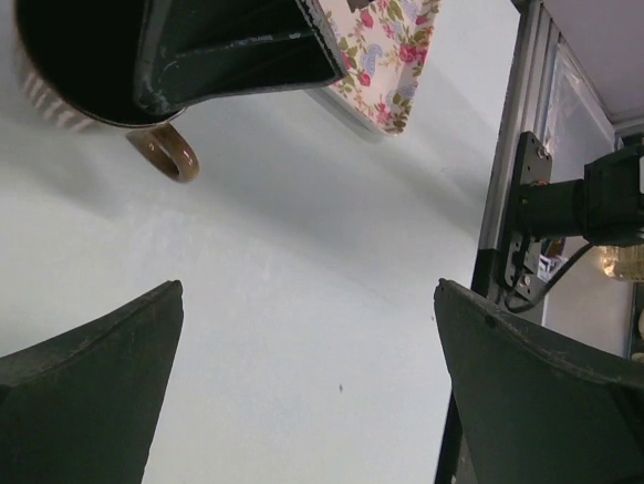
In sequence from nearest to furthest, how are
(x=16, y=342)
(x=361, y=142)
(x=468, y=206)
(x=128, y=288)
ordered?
(x=16, y=342) < (x=128, y=288) < (x=361, y=142) < (x=468, y=206)

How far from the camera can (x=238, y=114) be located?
0.29 m

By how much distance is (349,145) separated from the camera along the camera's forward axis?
34.9 cm

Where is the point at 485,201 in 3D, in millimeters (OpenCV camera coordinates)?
(178, -45, 472)

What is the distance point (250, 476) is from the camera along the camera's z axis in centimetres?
27.4

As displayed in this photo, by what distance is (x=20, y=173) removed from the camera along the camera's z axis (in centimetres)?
20.8

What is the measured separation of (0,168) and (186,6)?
143 millimetres

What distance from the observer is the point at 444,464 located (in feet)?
1.31

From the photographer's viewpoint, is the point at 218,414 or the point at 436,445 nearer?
the point at 218,414

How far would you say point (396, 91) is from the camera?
38.4 cm

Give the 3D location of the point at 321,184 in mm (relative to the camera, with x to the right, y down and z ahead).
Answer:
(0, -44, 328)

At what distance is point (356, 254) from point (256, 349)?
0.11m

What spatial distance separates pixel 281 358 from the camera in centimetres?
29.5

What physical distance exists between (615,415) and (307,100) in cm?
29.9

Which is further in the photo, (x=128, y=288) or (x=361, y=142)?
(x=361, y=142)

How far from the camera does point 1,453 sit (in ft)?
0.21

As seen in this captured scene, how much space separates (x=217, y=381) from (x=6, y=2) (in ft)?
0.76

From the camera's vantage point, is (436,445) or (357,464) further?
(436,445)

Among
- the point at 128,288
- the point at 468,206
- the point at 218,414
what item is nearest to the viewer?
the point at 128,288

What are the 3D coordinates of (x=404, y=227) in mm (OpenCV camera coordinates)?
(73, -13, 385)

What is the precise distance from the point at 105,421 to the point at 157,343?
0.104ft

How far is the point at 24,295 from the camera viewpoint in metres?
0.21

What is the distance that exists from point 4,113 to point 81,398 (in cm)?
18.7
